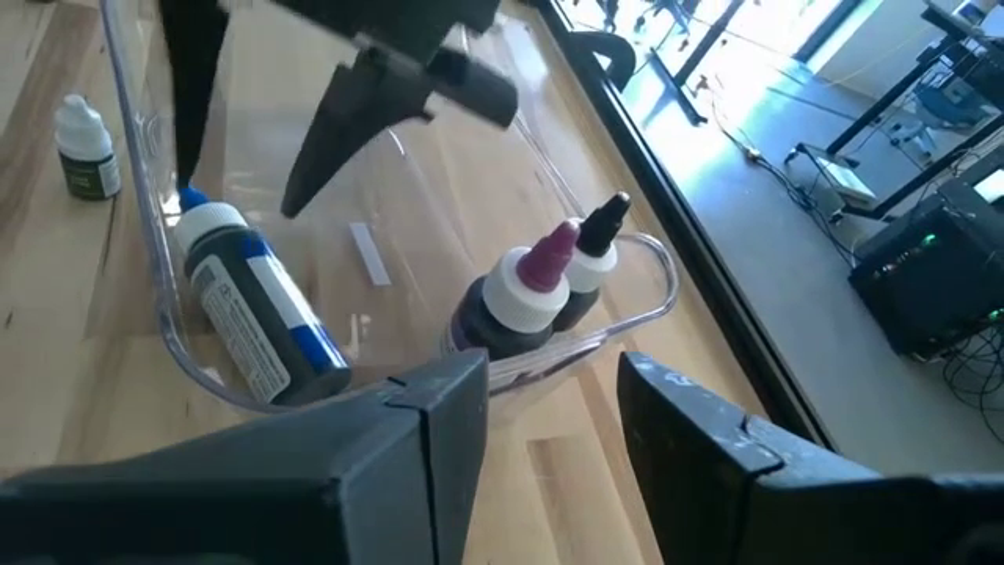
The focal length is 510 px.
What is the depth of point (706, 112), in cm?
303.6
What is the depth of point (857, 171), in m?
3.168
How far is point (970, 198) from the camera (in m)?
2.317
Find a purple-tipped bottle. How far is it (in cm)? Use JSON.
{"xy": [513, 300], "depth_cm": 16.6}
